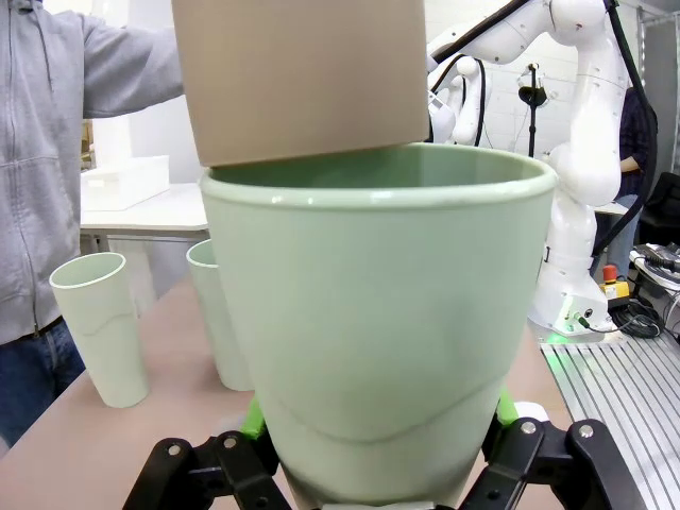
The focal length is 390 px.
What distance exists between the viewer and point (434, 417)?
76 mm

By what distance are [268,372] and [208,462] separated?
0.039 m

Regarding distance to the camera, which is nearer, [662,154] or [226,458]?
[226,458]

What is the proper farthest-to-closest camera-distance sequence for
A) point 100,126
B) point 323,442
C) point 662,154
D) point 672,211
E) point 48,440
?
point 662,154 > point 672,211 > point 100,126 > point 48,440 > point 323,442

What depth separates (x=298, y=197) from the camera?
0.055 m

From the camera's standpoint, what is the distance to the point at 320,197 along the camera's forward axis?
54mm

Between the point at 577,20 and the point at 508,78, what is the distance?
2646 mm

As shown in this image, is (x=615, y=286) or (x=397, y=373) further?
(x=615, y=286)

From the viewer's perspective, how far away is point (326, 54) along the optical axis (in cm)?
6.3

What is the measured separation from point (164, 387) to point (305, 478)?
38.7cm

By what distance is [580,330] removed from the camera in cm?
72.8

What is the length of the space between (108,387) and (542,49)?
3.783m

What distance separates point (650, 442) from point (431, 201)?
2.251ft

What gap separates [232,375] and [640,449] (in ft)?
2.020

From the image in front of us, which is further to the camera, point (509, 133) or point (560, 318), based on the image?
point (509, 133)

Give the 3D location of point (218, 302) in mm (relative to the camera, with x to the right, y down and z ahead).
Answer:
(-119, 39, 360)

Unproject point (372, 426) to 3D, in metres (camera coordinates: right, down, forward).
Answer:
(0.006, 0.034, 0.076)

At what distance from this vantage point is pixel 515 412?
0.103 meters

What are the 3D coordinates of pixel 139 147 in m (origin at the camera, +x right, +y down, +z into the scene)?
(-1.077, -0.614, 1.810)

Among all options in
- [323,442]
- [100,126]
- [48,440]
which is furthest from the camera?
[100,126]

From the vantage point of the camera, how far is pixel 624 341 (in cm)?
70.8

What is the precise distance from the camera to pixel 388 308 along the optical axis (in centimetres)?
6.1

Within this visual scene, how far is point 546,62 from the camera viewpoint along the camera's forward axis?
9.240 feet
